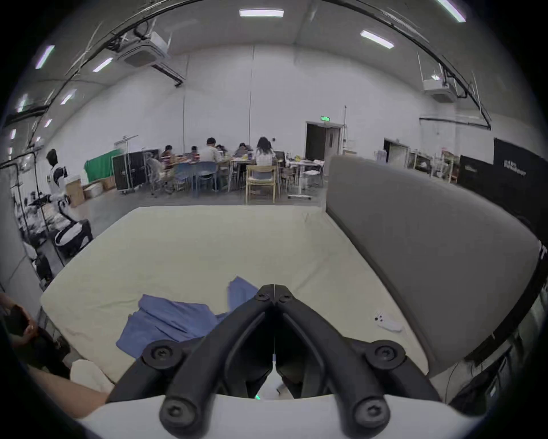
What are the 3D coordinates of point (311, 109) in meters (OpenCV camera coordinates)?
(1.371, -4.049, 5.000)

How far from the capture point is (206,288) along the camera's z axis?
58.0 centimetres

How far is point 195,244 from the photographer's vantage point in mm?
859

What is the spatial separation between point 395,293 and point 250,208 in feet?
3.98

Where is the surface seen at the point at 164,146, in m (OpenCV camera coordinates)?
(-4.341, -2.913, 5.086)

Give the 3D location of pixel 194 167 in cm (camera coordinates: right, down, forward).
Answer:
(-168.0, -109.6, 306.0)

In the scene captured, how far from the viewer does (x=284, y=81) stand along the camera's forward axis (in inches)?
176.36

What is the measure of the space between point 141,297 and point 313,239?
93.9 centimetres

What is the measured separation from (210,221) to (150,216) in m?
0.65

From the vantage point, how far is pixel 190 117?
4764 millimetres

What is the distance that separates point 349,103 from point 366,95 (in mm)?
1054

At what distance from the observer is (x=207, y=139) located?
3.06 metres

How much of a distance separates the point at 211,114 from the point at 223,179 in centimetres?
315.3

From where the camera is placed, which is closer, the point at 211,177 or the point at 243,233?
the point at 243,233

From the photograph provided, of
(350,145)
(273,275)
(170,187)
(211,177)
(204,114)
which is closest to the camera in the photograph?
(273,275)

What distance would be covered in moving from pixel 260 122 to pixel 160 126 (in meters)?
4.01

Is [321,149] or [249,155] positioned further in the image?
[321,149]

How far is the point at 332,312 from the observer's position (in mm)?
497

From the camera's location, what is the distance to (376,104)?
4844 mm

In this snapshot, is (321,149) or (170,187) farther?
(321,149)

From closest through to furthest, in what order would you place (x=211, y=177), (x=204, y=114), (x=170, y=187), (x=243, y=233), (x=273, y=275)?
1. (x=273, y=275)
2. (x=243, y=233)
3. (x=211, y=177)
4. (x=170, y=187)
5. (x=204, y=114)

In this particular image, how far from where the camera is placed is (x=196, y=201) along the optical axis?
10.065ft

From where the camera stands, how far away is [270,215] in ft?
4.22
